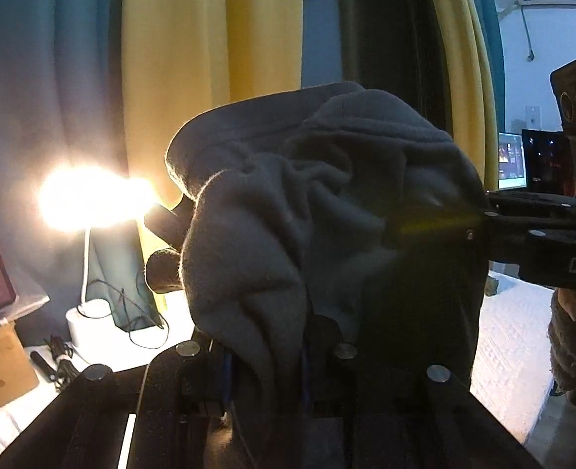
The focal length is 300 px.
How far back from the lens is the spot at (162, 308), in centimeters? ~53.3 cm
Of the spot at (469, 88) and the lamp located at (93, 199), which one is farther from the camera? the spot at (469, 88)
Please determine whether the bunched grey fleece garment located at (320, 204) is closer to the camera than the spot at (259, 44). yes
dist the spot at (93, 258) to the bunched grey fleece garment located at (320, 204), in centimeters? ~46.2 cm
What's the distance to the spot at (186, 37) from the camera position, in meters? ~0.376 m
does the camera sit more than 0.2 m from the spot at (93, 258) yes
